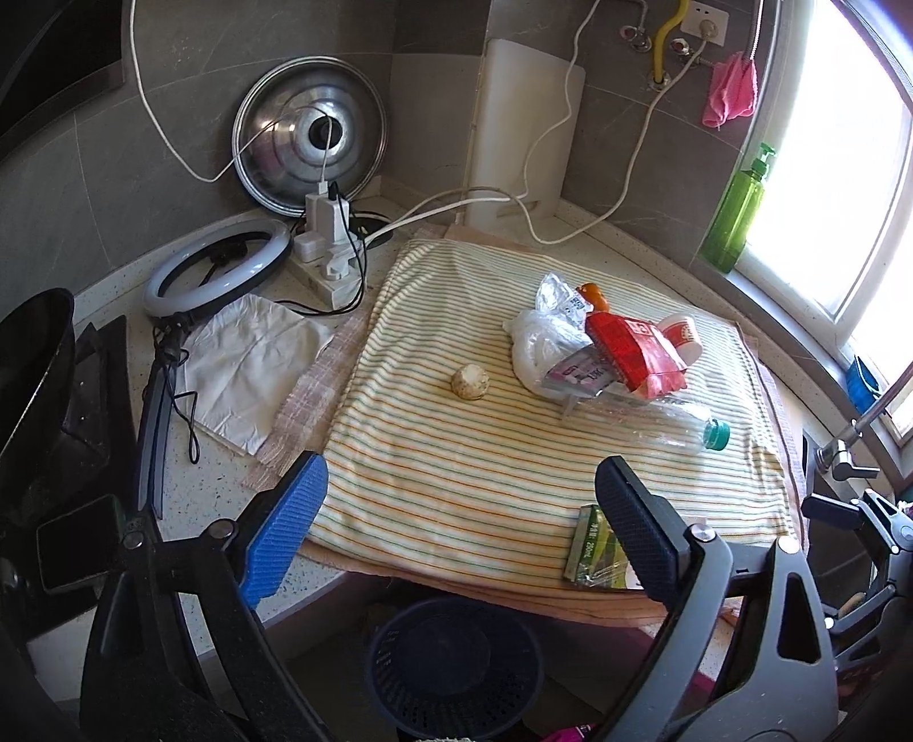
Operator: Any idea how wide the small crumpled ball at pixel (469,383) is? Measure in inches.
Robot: 1.5 inches
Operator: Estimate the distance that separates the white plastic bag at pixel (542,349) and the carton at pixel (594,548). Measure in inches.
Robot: 8.0 inches
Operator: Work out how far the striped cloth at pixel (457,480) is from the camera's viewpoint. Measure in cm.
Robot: 28.0 centimeters
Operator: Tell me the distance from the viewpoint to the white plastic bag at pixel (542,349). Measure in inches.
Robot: 13.9 inches
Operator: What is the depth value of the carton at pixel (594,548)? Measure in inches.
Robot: 8.4 inches
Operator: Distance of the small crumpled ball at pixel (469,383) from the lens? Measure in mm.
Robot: 331 millimeters
